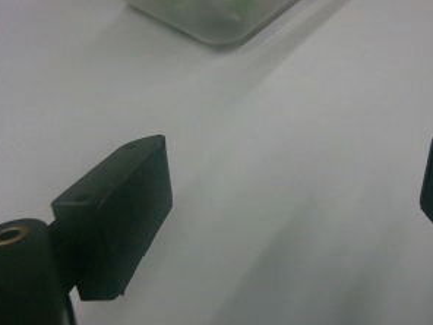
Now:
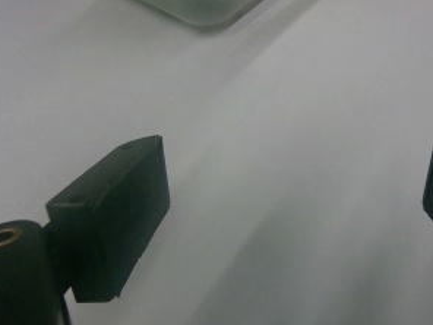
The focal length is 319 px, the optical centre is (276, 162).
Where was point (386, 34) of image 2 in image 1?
[392, 52]
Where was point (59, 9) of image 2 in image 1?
[81, 27]
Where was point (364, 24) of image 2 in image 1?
[371, 43]
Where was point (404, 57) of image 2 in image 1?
[409, 75]
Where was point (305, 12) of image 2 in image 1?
[314, 31]
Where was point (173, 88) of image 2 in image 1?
[190, 103]
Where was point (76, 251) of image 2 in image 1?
on the gripper
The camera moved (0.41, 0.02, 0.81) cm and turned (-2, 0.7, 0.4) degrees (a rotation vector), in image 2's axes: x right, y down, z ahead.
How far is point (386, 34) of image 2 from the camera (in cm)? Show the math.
In image 1: (392, 52)
Lens distortion: small
Without the rotation = (392, 52) rotated by (2, -0.7, -0.4) degrees = (388, 39)
Shift in y = 39 - 34 = 5 px, too small to triangulate
Depth: about 18.6 cm
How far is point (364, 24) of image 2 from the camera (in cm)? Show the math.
In image 1: (371, 43)
Lens distortion: small
Without the rotation = (371, 43) rotated by (2, -0.7, -0.4) degrees = (367, 30)
Shift in y = 30 - 24 = 6 px, too small to triangulate
Depth: about 19.3 cm
